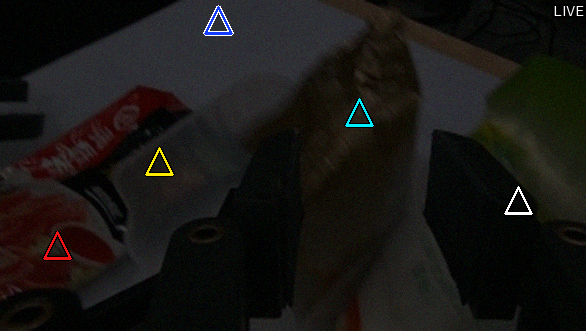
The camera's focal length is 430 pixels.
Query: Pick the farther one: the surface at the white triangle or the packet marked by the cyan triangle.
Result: The packet marked by the cyan triangle, by depth.
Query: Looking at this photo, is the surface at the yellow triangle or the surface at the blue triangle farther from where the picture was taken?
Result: My answer is the surface at the blue triangle.
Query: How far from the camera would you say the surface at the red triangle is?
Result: Close to 29.8cm.
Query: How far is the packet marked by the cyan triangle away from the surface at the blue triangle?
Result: Best guess: 41.9cm.
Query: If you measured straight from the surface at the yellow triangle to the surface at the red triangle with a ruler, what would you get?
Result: About 9.6cm.
